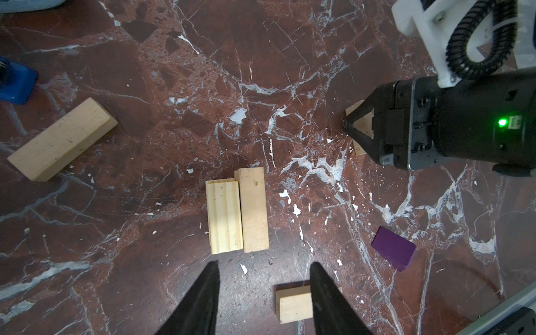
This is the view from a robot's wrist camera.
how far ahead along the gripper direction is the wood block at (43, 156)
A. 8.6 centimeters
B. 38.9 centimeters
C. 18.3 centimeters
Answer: A.
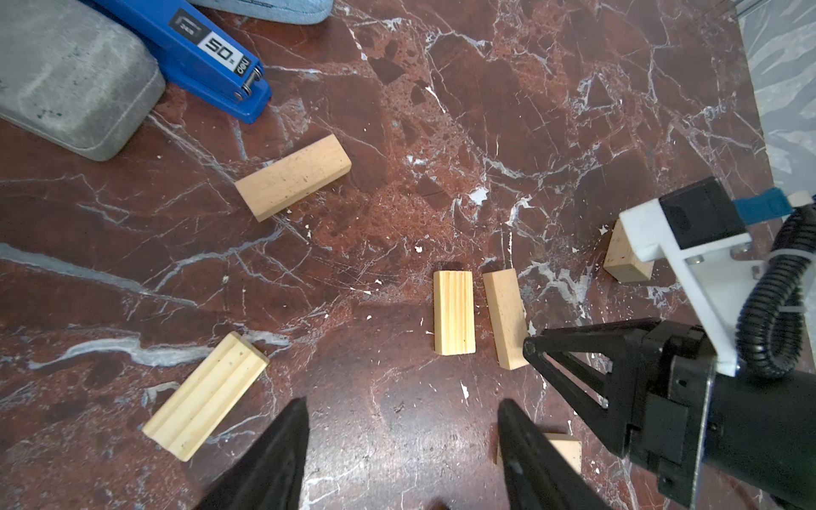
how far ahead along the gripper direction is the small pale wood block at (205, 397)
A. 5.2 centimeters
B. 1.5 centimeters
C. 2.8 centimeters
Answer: A.
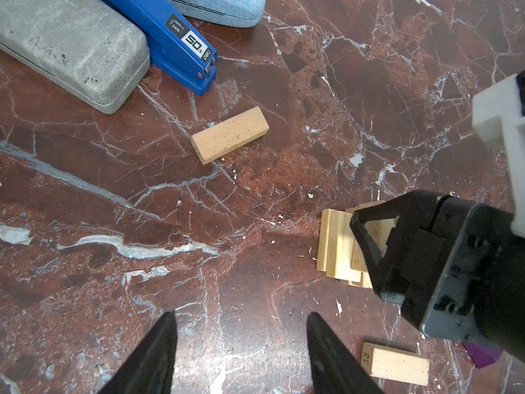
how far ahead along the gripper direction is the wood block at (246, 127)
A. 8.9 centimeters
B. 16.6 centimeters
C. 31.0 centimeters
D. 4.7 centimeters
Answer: B.
